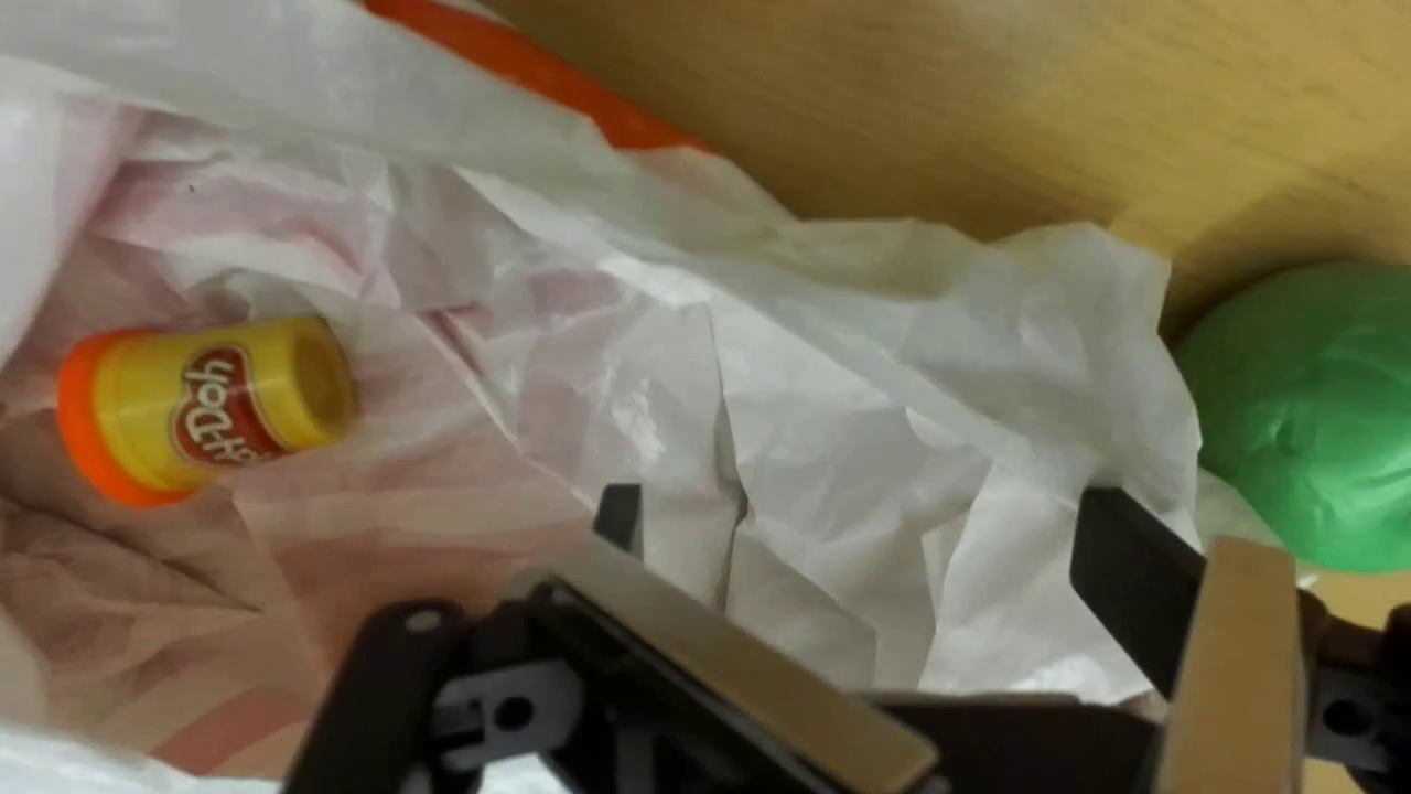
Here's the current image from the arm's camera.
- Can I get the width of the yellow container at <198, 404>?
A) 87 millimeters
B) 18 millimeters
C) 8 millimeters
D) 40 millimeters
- D
